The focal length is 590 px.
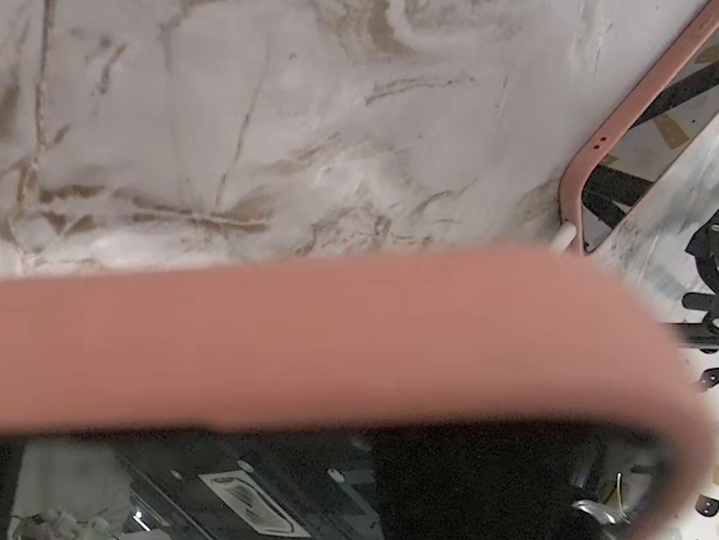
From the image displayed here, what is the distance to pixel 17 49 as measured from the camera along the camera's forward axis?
4.36 inches

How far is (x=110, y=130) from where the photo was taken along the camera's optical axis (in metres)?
0.13

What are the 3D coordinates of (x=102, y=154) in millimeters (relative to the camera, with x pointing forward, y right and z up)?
(135, -61, 26)

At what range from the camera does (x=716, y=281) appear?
20.28 inches

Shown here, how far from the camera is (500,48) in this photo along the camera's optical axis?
0.24 metres

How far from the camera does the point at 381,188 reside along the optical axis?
0.744ft

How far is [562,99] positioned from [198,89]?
18.8 centimetres

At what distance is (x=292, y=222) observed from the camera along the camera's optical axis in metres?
0.20

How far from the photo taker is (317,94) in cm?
18.1

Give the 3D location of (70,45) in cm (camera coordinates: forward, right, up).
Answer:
(11.9, -6.0, 4.4)

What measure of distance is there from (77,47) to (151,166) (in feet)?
0.11

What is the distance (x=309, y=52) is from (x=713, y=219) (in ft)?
1.47

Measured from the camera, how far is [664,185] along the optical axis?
451 millimetres

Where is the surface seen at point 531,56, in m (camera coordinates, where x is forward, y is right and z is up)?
(0.257, 0.057, 0.071)

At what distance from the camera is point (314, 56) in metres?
0.17
